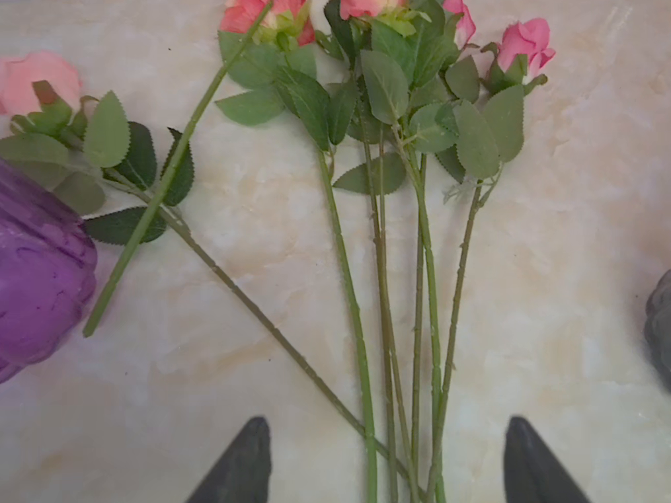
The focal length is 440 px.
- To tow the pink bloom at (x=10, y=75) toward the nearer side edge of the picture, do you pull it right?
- No.
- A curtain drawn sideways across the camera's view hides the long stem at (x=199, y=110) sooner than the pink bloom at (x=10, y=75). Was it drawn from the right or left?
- Right.
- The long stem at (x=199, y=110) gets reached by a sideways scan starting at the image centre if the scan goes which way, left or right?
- Left.
